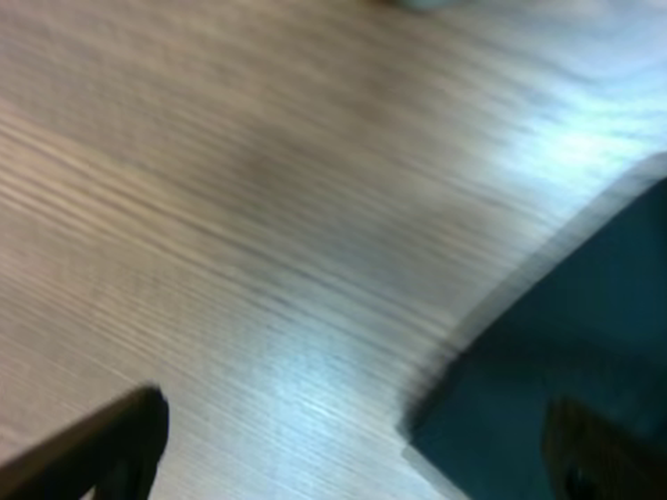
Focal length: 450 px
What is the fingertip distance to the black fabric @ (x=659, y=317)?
13.1 centimetres

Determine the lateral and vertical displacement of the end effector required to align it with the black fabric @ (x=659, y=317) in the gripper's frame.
right 11.1 centimetres, then down 2.1 centimetres

